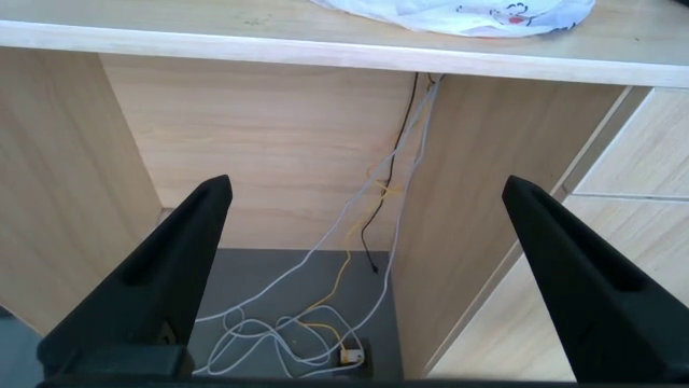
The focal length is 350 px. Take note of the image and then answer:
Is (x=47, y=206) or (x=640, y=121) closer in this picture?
(x=640, y=121)

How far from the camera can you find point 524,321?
62.5 centimetres

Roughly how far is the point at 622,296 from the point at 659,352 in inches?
0.57

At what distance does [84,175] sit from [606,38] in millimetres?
864

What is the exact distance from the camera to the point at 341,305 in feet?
3.775

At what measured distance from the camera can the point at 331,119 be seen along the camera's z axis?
35.03 inches

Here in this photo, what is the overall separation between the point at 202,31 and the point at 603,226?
17.85 inches

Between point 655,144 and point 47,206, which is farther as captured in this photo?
point 47,206

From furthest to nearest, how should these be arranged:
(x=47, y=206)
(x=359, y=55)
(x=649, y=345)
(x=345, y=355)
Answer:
1. (x=345, y=355)
2. (x=47, y=206)
3. (x=359, y=55)
4. (x=649, y=345)

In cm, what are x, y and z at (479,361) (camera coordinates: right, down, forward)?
(28.0, 34.0, 77.7)

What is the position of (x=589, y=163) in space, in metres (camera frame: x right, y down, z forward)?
(0.240, -0.038, 0.363)

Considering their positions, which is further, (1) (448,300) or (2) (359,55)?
(1) (448,300)

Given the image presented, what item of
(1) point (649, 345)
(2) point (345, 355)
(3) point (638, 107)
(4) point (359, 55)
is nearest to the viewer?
(1) point (649, 345)

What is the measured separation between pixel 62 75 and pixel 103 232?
0.325 metres

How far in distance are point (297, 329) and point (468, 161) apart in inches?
28.97

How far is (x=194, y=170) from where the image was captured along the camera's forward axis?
1.002 m

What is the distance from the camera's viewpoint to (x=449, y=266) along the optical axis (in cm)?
72.5

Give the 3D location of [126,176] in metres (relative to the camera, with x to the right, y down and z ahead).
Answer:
(-0.540, -0.061, 0.889)

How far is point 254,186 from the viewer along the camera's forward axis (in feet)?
3.455

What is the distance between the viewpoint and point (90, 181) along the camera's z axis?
0.753m

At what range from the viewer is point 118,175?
2.808 ft

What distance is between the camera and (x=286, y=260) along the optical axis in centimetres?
124.2

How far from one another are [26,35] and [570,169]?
0.477 metres
